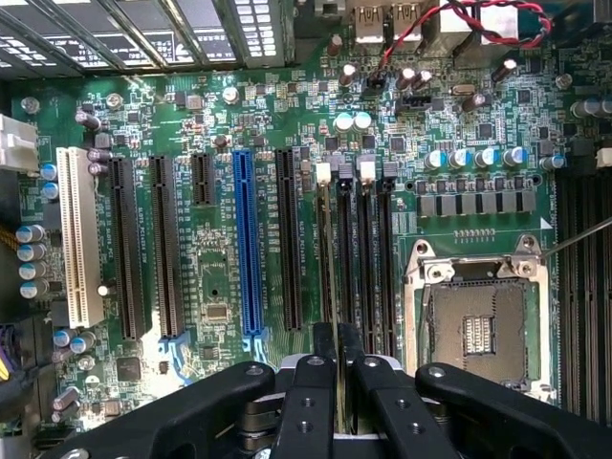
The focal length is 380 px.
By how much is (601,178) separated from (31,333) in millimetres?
290

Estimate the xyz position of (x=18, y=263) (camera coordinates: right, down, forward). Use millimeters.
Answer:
(-146, 15, 189)

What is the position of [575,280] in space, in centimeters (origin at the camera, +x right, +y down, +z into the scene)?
(14.2, 2.5, 19.6)

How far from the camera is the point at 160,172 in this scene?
184mm

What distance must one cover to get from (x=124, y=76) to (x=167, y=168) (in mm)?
52

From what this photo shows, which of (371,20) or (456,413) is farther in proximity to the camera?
(371,20)

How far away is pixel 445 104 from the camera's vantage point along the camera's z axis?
0.19 m

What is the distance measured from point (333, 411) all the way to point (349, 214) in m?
0.12

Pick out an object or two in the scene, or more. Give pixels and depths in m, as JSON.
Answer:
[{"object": "ram", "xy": [343, 277], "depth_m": 0.192}, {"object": "motherboard", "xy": [221, 288], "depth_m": 0.194}]

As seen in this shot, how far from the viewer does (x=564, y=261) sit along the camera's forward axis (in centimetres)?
19.6

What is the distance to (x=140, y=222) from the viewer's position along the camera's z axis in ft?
0.63

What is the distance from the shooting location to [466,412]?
0.09 m

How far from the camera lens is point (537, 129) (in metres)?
0.19

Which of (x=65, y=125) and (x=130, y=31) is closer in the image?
(x=130, y=31)

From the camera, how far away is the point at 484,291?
7.64 inches

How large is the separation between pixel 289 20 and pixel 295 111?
0.150 feet

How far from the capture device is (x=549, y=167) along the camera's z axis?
0.19m

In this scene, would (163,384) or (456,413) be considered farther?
(163,384)
